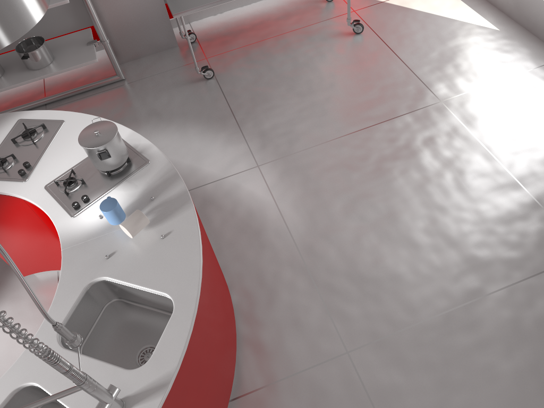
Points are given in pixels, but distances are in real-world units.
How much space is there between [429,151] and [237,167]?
1372mm

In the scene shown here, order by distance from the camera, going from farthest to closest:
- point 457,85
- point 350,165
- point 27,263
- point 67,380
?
1. point 457,85
2. point 350,165
3. point 27,263
4. point 67,380

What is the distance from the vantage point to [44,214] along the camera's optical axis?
91.8 inches

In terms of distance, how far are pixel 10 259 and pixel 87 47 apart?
3242mm

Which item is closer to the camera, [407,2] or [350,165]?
[350,165]

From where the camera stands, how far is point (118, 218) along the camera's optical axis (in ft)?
6.78

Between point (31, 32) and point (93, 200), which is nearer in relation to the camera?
point (93, 200)

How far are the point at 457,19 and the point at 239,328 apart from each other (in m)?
3.39

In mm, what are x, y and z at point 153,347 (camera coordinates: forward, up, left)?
(1936, -591, 488)

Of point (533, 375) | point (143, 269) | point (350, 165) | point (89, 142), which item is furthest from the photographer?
point (350, 165)

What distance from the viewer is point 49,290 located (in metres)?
3.00

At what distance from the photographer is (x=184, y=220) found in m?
2.09

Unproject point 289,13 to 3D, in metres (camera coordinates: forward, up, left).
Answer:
(4.66, 1.89, -0.18)

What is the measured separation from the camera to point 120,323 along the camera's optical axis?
6.62 ft

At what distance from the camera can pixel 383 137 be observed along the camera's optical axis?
346cm

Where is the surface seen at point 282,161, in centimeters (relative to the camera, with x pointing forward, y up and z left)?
(344, 31, -8)

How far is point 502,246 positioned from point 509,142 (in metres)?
0.88

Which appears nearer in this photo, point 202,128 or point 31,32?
point 202,128

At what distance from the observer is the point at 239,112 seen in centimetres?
384

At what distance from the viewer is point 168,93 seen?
4.11 meters

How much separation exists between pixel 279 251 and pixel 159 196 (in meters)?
1.02

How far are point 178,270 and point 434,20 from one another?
357 cm

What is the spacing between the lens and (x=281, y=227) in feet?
10.1
